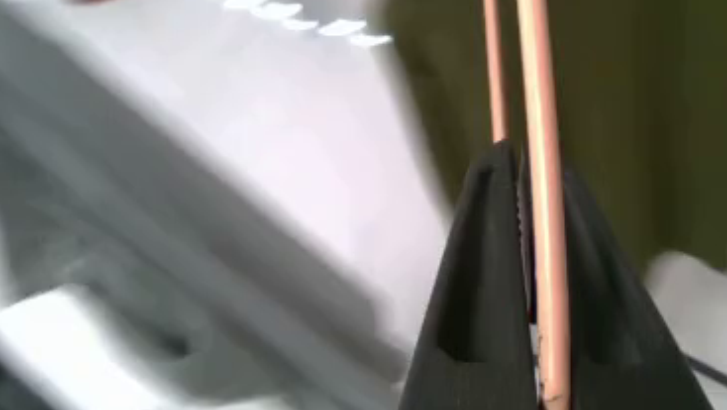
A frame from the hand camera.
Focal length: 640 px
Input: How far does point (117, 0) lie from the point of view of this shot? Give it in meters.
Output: around 2.957 m
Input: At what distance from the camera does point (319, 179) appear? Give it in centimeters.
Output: around 173.9 cm
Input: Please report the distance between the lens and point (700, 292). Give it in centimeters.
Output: around 113.7 cm
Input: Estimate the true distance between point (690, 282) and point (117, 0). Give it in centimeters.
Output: around 267.6 cm
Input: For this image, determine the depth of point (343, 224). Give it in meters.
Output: around 1.607 m
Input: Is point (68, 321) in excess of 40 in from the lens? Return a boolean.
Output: true
